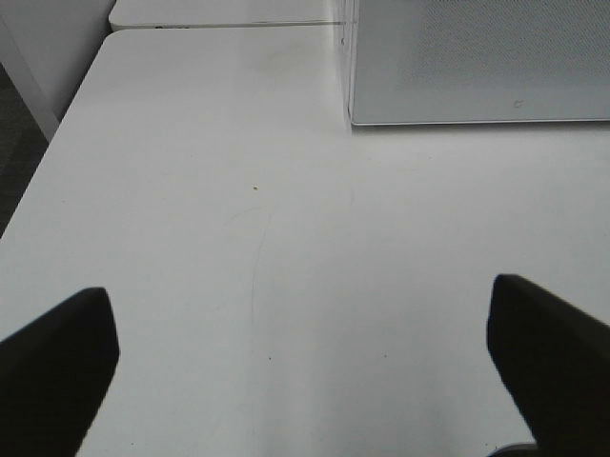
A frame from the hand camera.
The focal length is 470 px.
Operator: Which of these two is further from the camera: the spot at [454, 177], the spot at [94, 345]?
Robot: The spot at [454, 177].
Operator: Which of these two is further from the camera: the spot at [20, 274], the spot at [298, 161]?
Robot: The spot at [298, 161].
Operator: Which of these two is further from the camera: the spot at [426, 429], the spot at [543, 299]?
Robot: The spot at [426, 429].
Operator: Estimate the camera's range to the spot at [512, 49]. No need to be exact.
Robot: 46 cm.
